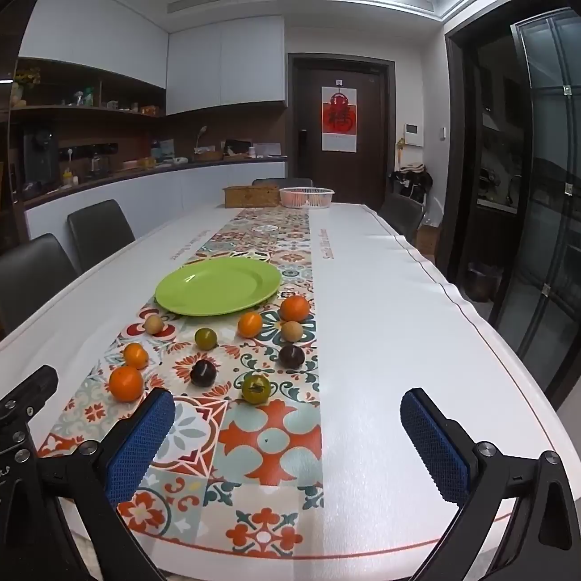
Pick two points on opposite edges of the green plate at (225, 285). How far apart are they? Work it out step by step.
Physical span ≈ 21.8 cm
Edges: (154, 294), (280, 278)
Span in pixels = √((280 − 154)² + (294 − 278)²) = 127 px
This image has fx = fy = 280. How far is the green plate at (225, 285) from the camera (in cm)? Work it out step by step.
Distance from the camera = focal length × physical span / span in pixels = 280 × 21.8 / 127 = 48.1 cm
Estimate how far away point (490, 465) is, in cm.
5.2
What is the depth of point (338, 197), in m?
2.521
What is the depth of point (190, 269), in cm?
52.0
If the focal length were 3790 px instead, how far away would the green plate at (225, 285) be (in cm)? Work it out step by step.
Distance from the camera = focal length × physical span / span in pixels = 3790 × 21.8 / 127 = 650.6 cm
